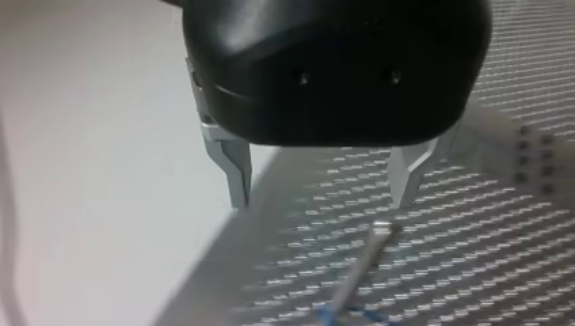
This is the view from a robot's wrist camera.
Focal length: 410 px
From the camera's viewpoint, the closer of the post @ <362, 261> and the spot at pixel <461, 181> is the post @ <362, 261>.
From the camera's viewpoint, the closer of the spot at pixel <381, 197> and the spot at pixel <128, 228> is the spot at pixel <128, 228>.
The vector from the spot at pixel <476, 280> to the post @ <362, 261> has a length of 10.3 centimetres.
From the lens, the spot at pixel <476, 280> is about 36.5 centimetres away.
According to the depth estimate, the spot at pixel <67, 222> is 33.9 centimetres from the camera.
